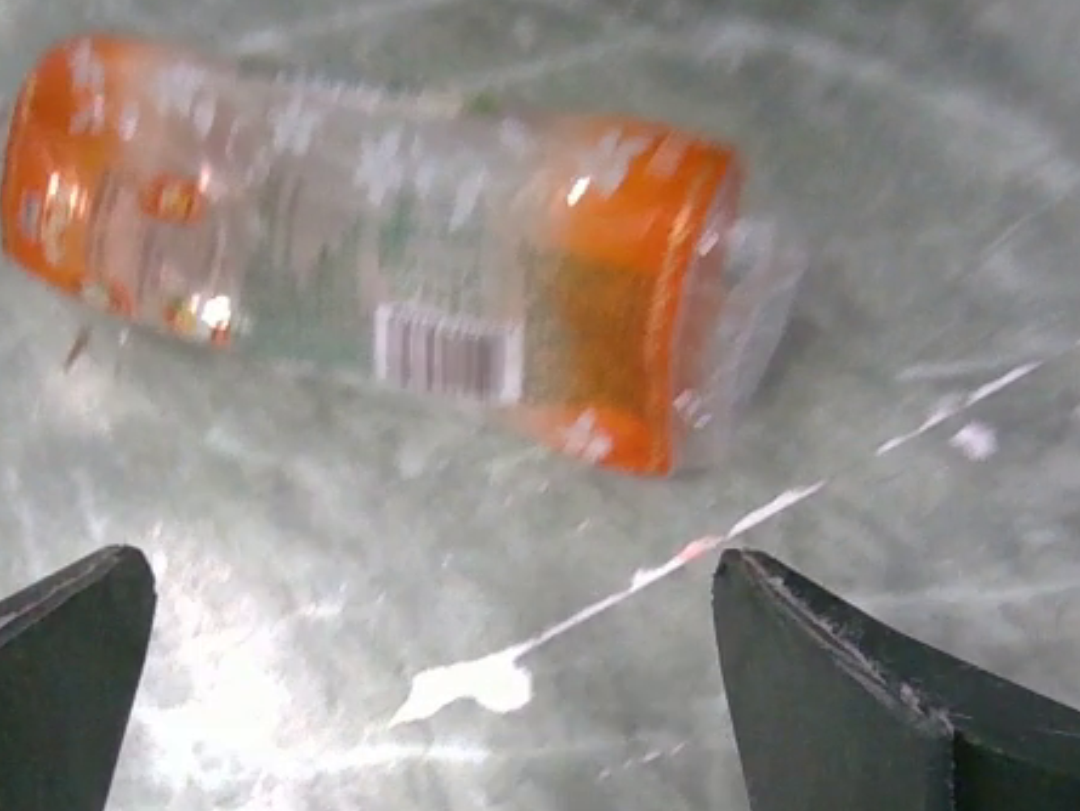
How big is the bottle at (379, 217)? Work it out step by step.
True size ≈ 18.6 cm
Endpoints: (9, 104), (775, 338)
Size in the image = √((775 − 9)² + (338 − 104)²) = 801 px
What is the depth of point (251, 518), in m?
0.268
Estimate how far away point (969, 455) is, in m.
0.246
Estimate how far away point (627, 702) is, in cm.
24.6
